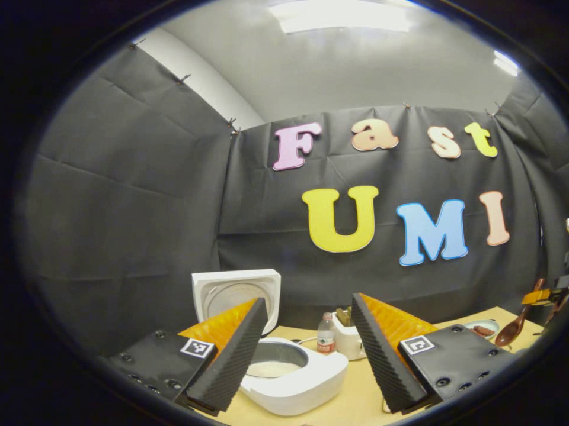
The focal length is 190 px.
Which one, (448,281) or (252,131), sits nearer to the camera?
(448,281)

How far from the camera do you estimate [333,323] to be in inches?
20.48

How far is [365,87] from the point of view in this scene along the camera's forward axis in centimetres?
166.4

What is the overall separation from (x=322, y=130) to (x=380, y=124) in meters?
0.341

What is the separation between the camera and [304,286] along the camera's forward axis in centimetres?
80.6

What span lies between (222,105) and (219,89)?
0.250 meters

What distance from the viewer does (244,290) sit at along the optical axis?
1.487ft

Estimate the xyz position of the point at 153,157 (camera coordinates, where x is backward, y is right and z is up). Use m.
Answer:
(-0.662, -0.596, 0.279)

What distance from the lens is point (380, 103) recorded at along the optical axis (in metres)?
1.887

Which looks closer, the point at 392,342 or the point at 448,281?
the point at 392,342

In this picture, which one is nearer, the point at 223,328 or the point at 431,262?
the point at 223,328

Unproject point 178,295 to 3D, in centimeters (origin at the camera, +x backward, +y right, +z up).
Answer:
(-71.5, -51.5, -43.2)

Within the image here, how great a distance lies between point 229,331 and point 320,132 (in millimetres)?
1116

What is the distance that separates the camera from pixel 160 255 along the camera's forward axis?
2.240 ft

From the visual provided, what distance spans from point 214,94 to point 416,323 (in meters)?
2.408

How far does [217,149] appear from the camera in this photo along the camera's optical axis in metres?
1.115

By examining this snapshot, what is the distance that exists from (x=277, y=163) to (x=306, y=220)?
424 millimetres

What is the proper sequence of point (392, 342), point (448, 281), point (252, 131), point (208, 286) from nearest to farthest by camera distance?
1. point (392, 342)
2. point (208, 286)
3. point (448, 281)
4. point (252, 131)

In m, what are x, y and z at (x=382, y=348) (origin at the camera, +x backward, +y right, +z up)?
(-0.061, 0.045, -0.078)

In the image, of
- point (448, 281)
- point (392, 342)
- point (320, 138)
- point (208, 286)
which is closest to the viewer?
point (392, 342)

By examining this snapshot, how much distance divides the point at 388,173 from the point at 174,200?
1037 mm

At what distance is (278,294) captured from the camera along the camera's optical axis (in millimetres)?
509

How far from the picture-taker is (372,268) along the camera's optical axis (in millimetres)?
726
